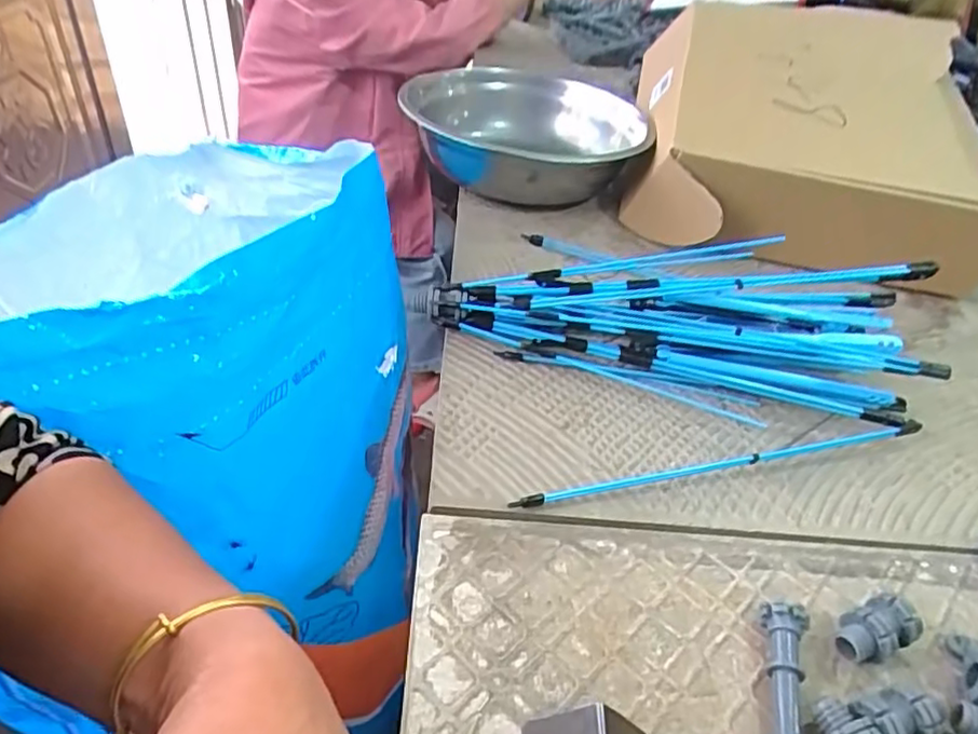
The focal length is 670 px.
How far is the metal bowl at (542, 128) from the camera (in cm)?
64.5
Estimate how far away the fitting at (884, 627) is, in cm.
30.5
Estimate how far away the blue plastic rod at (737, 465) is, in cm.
37.8
